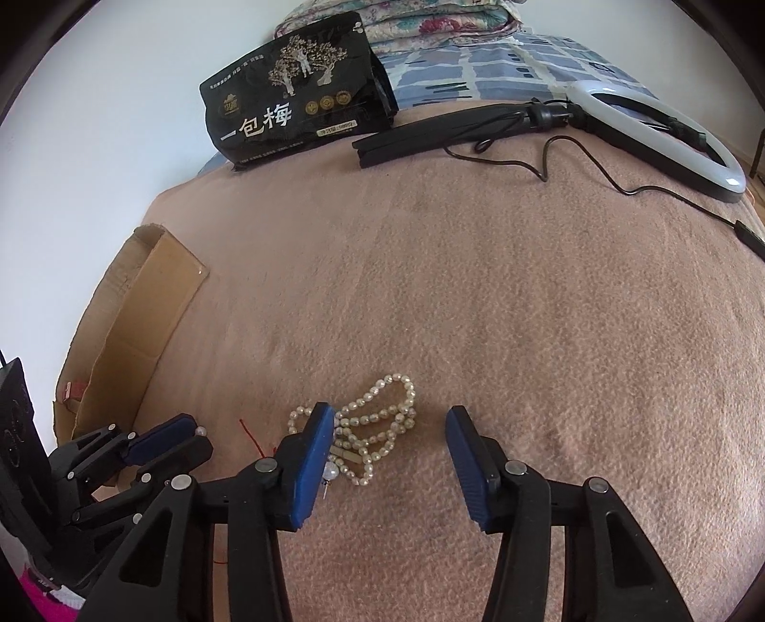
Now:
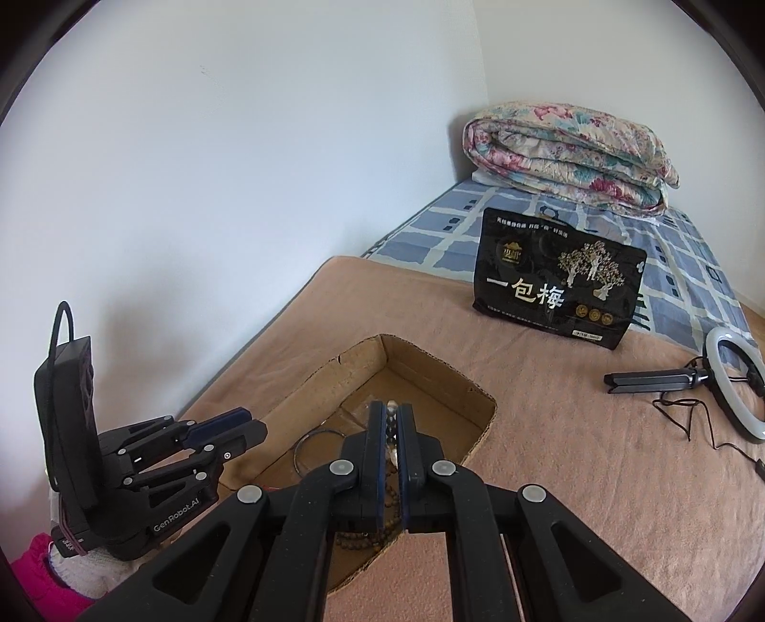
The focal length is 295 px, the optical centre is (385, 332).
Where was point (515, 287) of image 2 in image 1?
[243, 129]
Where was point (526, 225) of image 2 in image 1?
[231, 74]
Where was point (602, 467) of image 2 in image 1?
[334, 253]
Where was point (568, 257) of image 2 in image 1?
[275, 71]
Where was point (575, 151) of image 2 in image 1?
[391, 7]
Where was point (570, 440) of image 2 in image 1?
[290, 238]
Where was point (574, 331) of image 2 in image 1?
[318, 132]
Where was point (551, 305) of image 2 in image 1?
[282, 122]
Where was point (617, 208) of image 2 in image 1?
[461, 40]
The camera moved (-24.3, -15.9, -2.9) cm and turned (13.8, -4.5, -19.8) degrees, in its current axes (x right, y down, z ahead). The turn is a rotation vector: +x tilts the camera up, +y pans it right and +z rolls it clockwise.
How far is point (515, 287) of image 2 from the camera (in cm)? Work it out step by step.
In image 1: (243, 129)
Lens distortion: too large to triangulate
Estimated depth ≈ 36.5 cm
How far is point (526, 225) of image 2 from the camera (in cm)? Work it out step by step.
In image 1: (231, 74)
Lens distortion: too large to triangulate
Estimated depth ≈ 33.0 cm
